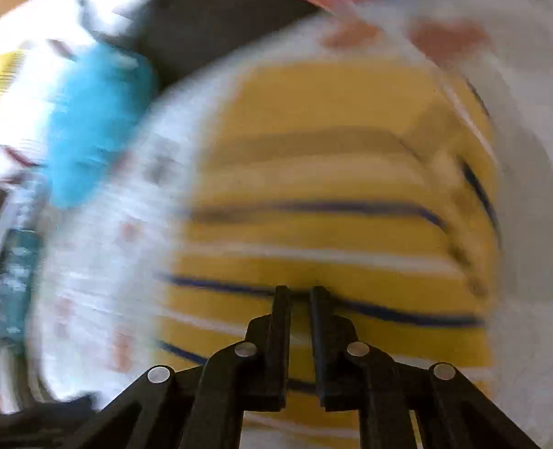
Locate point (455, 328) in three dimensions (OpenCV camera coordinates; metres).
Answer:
(0.084, 0.050, 0.107)

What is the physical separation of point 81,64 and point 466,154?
61.8cm

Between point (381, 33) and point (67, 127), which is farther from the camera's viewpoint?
point (67, 127)

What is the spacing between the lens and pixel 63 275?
0.418 metres

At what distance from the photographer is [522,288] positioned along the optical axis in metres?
0.115

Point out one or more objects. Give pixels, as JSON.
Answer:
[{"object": "yellow striped garment", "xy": [328, 190]}]

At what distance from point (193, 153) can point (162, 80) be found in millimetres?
301

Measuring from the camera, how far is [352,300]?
0.126 metres

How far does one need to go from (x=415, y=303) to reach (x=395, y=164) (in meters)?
0.077

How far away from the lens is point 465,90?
157 mm

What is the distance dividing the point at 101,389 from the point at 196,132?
0.376 metres

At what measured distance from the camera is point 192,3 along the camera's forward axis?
1.086 feet

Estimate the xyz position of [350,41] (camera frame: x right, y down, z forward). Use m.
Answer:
(0.081, -0.210, 0.263)

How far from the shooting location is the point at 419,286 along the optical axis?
4.66 inches

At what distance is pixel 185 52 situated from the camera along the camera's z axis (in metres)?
0.421

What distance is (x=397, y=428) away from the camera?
0.048 meters

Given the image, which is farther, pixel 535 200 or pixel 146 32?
pixel 146 32

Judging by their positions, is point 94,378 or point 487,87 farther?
point 94,378
